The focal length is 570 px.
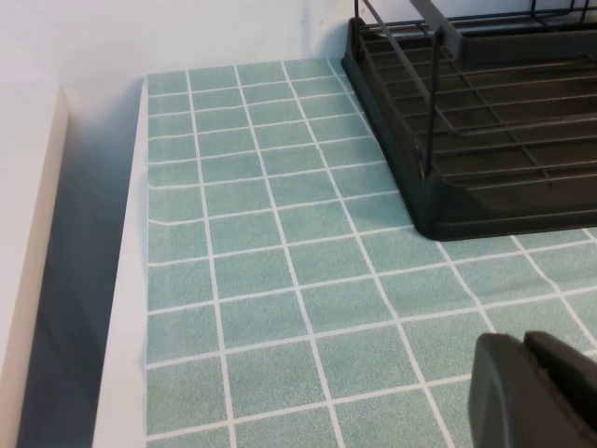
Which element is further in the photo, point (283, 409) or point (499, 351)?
point (283, 409)

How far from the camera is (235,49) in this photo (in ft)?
1.814

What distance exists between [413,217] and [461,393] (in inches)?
5.12

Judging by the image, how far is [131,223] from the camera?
0.373 meters

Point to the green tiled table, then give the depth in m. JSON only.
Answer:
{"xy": [279, 280], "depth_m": 0.327}

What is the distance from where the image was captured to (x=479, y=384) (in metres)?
0.111

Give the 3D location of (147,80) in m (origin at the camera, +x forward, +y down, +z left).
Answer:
(0.542, -0.142, 0.145)

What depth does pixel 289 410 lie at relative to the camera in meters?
0.261

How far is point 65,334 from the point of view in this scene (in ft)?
2.410

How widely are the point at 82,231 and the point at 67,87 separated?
17.4 centimetres

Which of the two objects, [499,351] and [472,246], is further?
[472,246]

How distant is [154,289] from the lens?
0.324m

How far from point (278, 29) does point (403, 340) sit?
365 millimetres

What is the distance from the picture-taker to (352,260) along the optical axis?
0.339m

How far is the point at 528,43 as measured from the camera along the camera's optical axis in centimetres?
29.7

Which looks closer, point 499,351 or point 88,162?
point 499,351

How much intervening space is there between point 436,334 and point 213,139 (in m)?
0.246

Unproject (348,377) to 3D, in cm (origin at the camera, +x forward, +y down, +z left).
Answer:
(27.4, 7.1, -2.3)
